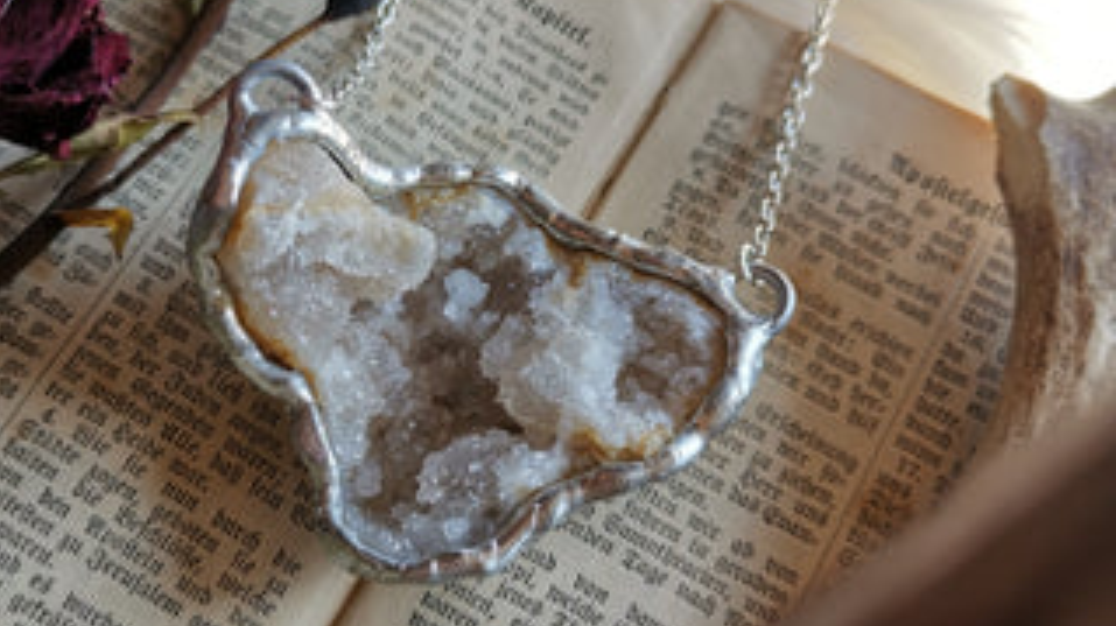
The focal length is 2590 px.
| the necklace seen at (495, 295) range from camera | 0.266 metres |
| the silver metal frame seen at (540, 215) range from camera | 0.266 metres |
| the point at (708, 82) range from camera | 0.284 metres |
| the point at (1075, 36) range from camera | 0.293 metres |
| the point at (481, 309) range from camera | 0.265 metres |
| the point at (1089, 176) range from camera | 0.263 metres |
